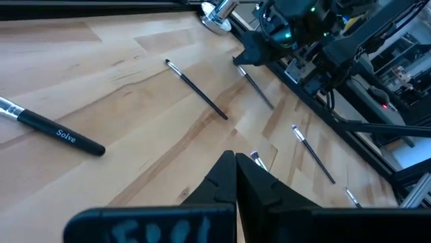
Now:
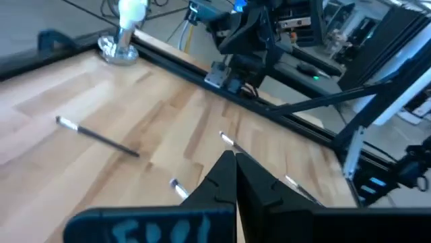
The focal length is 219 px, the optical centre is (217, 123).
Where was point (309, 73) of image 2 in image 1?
[379, 99]
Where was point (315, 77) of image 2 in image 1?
[384, 106]
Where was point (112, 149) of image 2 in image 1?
[206, 104]
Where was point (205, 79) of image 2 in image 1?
[285, 72]
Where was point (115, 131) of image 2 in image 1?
[209, 89]
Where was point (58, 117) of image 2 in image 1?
[167, 59]
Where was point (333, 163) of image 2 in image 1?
[390, 196]
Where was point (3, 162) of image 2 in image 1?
[128, 81]
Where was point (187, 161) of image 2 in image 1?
[265, 140]
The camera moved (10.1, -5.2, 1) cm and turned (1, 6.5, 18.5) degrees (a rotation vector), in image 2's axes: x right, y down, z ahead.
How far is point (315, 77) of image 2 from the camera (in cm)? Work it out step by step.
Same point in image 1: (384, 106)
Lens distortion: small
With the camera's turn undone = (384, 106) rotated by (-1, -6.5, -18.5) degrees = (336, 66)
Disparity in x = 336 − 315 = 21 px
Pixels from centre = 336 − 217 = 119 px
Depth = (focal length × move right − pixels from centre × move ahead) ÷ disparity = (219 × 10.1 − 119 × 1) ÷ 21 = (2211.9 − 119) ÷ 21 = 2092.9 ÷ 21 = 99.7 cm
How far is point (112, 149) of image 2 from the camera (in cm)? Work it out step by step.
Same point in image 1: (206, 104)
Lens distortion: small
With the camera's turn undone = (206, 104) rotated by (-1, -6.5, -18.5) degrees = (176, 116)
Disparity in x = 176 − 112 = 64 px
Pixels from centre = 176 − 217 = -41 px
Depth = (focal length × move right − pixels from centre × move ahead) ÷ disparity = (219 × 10.1 − (-41) × 1) ÷ 64 = (2211.9 − (-41)) ÷ 64 = 2252.9 ÷ 64 = 35.2 cm
